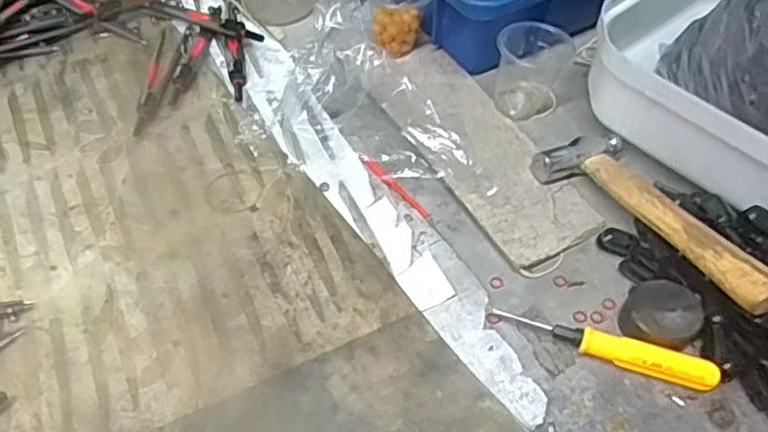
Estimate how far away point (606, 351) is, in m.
0.345
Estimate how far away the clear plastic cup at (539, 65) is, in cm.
45.6
